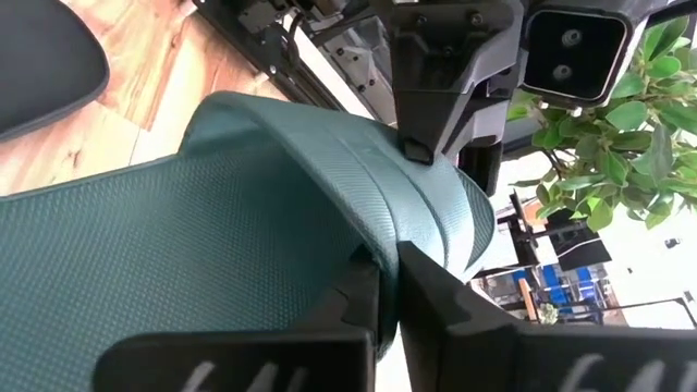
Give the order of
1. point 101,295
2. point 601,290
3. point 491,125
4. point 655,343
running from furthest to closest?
point 601,290, point 491,125, point 101,295, point 655,343

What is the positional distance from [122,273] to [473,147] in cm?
16.9

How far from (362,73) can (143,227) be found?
3655 millimetres

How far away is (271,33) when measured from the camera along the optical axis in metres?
0.442

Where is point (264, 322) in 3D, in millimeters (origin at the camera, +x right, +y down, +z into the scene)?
(-32, 43, 122)

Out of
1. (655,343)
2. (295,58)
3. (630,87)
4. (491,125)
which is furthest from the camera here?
(295,58)

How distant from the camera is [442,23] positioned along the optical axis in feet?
0.546

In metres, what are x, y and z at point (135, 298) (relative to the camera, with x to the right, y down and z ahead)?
(-0.075, 0.035, 0.120)

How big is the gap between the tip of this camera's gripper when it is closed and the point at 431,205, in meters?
0.025

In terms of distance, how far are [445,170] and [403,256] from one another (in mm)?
64

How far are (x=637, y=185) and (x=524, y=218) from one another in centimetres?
298.7

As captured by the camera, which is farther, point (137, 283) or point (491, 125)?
point (491, 125)

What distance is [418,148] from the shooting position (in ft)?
0.471

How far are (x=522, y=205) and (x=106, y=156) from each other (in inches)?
130.75

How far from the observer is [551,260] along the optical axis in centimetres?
297.6

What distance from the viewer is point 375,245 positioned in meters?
0.091

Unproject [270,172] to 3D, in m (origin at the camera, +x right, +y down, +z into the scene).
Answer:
(-0.037, -0.011, 0.152)

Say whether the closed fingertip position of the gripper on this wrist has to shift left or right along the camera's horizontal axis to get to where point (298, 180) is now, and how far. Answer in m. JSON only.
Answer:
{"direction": "left", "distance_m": 0.035}

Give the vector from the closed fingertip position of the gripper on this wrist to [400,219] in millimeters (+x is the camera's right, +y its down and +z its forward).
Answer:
(2, -12, -5)

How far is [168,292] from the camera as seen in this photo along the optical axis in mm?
123

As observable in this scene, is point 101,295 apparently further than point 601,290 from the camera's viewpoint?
No

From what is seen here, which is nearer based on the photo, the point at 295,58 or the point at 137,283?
the point at 137,283

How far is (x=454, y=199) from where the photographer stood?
13.4 centimetres

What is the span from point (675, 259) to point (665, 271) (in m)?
0.123

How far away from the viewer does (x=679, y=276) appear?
2.895 meters

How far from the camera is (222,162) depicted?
0.499 feet

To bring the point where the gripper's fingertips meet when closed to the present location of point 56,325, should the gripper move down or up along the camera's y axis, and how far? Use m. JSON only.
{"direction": "down", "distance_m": 0.022}
